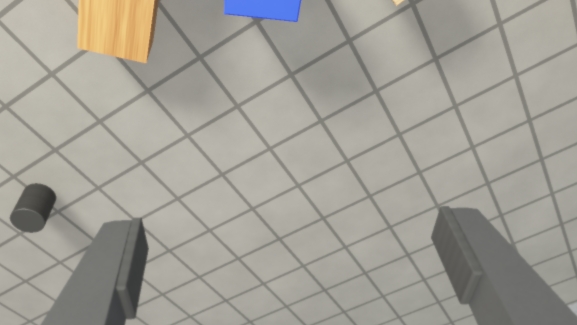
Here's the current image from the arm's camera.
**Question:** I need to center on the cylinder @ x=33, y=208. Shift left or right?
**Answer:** Left

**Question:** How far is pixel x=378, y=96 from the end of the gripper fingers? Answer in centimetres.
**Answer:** Approximately 28.1 centimetres

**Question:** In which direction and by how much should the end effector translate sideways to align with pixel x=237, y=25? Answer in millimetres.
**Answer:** 14 millimetres left

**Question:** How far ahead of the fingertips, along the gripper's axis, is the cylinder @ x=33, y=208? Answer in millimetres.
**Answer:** Approximately 210 millimetres

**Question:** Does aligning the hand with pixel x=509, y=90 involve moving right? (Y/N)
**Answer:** Y

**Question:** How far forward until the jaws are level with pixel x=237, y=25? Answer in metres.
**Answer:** Approximately 0.243 metres

